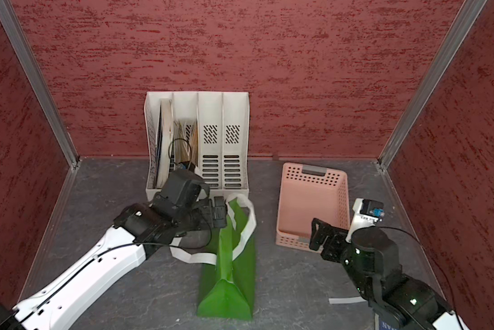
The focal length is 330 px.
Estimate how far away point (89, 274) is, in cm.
45.8
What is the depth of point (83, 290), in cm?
44.2
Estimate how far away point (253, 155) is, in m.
1.268
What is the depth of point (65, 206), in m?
1.117
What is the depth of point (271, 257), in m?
0.979
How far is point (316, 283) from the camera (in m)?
0.929
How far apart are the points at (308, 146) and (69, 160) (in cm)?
91.1
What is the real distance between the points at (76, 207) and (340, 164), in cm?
96.1
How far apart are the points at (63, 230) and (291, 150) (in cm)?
85.2
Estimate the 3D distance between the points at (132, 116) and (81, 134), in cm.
21.2
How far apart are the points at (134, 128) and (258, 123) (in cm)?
44.5
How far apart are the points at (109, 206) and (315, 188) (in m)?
0.706
